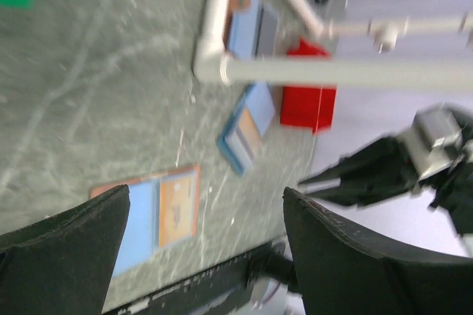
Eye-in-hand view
Compute the distance from the fingertips to the white pipe near [452, 75].
A: 10.5 centimeters
B: 2.6 centimeters
C: 21.2 centimeters
D: 5.2 centimeters
C: 21.2 centimeters
